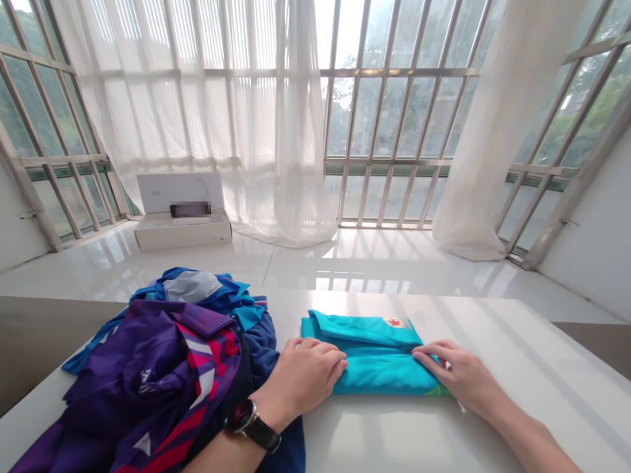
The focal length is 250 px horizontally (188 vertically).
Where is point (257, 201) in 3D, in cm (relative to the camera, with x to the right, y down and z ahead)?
(-26.6, -21.0, 109.1)

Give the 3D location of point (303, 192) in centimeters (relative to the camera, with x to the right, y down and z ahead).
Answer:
(-5.4, -25.8, 108.0)

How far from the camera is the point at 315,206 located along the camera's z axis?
3.593ft

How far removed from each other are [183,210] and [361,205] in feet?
2.91

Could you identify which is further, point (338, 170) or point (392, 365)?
point (338, 170)

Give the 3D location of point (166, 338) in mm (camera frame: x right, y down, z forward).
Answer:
(-203, 184, 331)

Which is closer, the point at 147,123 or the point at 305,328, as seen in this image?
the point at 305,328

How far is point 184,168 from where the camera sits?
1085 mm

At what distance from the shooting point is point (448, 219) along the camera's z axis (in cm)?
105.1

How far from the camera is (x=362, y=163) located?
108.0cm

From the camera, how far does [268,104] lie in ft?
2.91

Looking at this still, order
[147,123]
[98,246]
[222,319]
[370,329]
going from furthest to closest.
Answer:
1. [98,246]
2. [147,123]
3. [370,329]
4. [222,319]

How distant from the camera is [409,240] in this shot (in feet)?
4.14

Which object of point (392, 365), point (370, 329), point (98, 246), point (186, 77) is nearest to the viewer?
point (392, 365)

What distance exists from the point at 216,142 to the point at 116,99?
432 millimetres

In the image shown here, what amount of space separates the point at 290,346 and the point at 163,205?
38.61 inches

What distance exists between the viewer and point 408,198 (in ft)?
4.03

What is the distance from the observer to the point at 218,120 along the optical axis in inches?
37.34

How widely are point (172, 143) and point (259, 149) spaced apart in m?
0.41

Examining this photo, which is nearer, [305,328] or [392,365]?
[392,365]

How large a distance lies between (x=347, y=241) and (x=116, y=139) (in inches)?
48.51

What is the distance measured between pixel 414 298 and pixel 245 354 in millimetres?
426

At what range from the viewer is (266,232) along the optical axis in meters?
1.11
